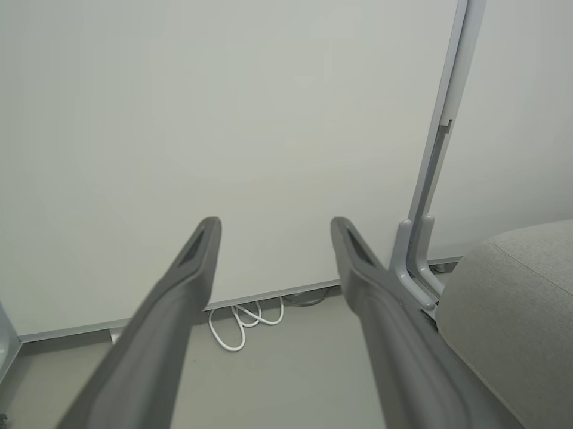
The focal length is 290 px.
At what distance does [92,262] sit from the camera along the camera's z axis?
22.75 inches

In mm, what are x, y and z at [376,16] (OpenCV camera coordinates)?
(170, -374, 533)

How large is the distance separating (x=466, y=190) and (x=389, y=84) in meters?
0.416

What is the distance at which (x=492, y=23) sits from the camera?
0.611 metres

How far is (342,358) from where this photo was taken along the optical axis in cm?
68.5

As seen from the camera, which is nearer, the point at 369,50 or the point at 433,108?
the point at 369,50

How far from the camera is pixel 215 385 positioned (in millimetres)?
614

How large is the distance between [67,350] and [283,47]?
811mm

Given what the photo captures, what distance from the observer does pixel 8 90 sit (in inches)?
16.45

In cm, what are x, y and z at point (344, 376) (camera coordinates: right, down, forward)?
(12.6, 35.2, 64.2)

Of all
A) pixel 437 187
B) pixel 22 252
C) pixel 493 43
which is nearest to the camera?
pixel 22 252

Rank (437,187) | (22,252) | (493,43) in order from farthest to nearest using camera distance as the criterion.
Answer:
(437,187)
(493,43)
(22,252)

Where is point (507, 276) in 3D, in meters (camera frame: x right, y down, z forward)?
(0.358, 0.101, 0.474)

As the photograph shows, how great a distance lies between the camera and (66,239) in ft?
1.779

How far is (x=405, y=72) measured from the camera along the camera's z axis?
1.968 feet

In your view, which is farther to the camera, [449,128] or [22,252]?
[449,128]

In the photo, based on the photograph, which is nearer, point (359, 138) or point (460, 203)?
point (359, 138)

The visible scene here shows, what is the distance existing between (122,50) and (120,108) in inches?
3.52

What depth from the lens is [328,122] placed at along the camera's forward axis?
1.964 feet

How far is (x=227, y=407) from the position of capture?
1.892 ft

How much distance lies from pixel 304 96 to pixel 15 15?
0.460 meters

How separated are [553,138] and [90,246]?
1231 millimetres

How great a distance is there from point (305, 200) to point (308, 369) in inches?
14.85
